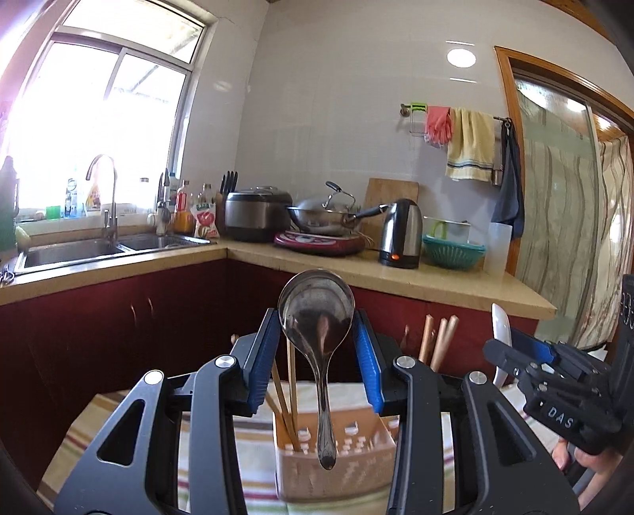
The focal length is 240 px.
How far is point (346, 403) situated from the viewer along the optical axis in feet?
1.393

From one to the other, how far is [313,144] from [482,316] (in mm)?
1206

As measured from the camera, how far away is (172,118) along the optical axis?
1.135 meters

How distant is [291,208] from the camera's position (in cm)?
96.1

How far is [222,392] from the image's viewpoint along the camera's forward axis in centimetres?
6.1

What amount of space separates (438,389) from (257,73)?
200.9cm

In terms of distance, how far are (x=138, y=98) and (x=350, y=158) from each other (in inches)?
50.66

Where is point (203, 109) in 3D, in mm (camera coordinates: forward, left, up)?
(1209, 713, 920)

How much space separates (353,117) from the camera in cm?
117.5

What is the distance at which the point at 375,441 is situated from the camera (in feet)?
0.763

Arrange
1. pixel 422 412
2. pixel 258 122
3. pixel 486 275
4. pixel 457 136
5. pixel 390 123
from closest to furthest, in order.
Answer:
pixel 422 412 < pixel 486 275 < pixel 457 136 < pixel 390 123 < pixel 258 122

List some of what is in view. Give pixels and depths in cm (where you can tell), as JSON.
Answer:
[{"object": "beige perforated plastic utensil caddy", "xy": [353, 468]}, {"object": "yellow towel", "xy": [472, 147], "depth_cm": 83.2}, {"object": "teal colander", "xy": [454, 254], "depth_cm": 80.4}, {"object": "dark rice cooker", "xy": [258, 214], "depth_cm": 99.2}, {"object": "curved tap", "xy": [111, 218], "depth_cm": 76.2}, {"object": "steel kettle", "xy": [400, 234], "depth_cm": 75.3}]

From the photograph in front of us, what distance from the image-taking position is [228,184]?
45.99 inches

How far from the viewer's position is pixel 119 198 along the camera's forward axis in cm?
92.1

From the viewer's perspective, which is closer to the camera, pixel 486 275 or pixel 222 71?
pixel 486 275

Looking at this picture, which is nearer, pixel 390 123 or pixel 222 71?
pixel 390 123

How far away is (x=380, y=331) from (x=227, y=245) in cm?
65.1

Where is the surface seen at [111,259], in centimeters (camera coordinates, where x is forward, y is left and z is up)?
(51.0, 58.5, -1.0)
